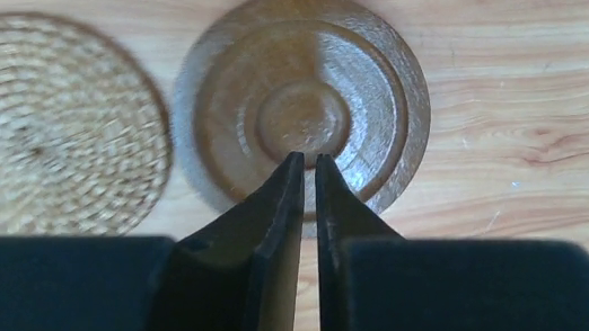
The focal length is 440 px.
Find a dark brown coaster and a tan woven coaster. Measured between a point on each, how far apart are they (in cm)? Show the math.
Dark brown coaster: pixel (298, 71), depth ≈ 18.5 cm
Tan woven coaster: pixel (72, 149), depth ≈ 18.4 cm
Difference across the image ≈ 10.1 cm
Depth difference = 18.5 - 18.4 = 0.1 cm
Distance = √(difference across the image² + depth difference²) = √(10.1² + 0.1²) = 10.1 cm
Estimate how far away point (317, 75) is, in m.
0.19
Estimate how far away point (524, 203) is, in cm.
21.9
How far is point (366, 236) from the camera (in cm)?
8.1
